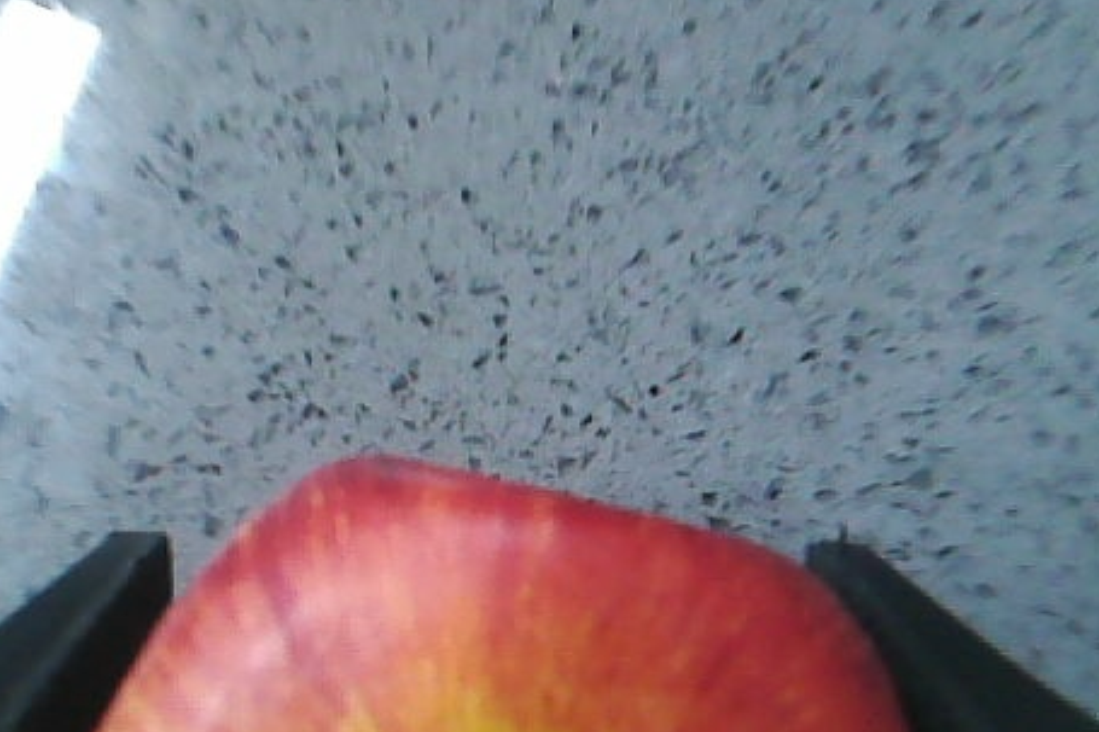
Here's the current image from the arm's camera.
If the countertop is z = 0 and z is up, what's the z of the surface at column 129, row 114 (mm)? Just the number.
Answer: 0
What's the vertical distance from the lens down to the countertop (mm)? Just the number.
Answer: 168
